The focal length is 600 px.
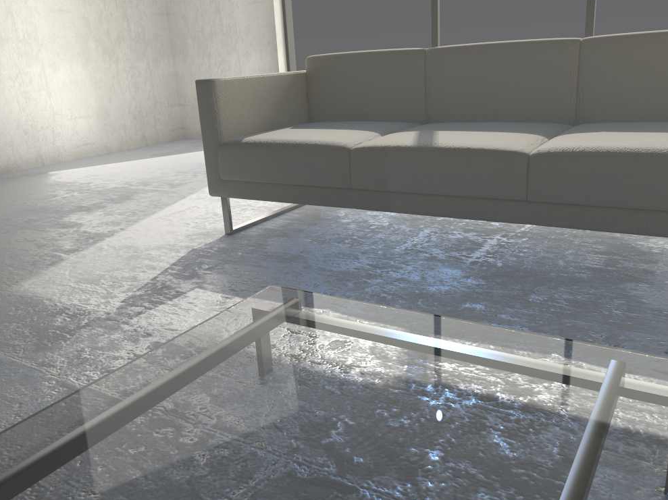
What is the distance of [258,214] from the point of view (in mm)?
2633

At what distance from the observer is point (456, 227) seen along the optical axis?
2.27 meters

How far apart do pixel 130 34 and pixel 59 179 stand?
5.89 ft

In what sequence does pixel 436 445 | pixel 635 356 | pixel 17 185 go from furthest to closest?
pixel 17 185, pixel 635 356, pixel 436 445

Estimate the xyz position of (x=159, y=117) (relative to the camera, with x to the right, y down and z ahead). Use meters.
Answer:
(-1.56, -1.19, 5.37)

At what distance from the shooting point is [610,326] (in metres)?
1.40

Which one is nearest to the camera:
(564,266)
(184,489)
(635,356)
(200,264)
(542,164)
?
(184,489)

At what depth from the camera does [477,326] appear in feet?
3.31

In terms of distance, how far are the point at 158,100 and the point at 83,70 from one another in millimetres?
770

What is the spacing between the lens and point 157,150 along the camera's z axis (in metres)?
4.95

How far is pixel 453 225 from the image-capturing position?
7.54 feet

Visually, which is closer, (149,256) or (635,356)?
(635,356)

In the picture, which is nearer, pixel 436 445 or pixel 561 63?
pixel 436 445

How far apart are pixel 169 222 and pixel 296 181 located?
0.80 m

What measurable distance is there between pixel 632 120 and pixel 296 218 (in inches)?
51.4

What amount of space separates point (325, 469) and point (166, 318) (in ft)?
3.34

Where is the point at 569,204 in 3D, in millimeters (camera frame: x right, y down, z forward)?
(637, -125, 1627)

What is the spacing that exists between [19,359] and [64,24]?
12.7 ft

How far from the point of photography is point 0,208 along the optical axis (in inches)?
122

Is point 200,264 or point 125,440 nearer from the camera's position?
point 125,440

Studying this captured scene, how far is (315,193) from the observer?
2056mm

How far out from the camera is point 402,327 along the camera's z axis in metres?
1.02

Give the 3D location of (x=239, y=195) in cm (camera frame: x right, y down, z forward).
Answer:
(-35, -21, 225)
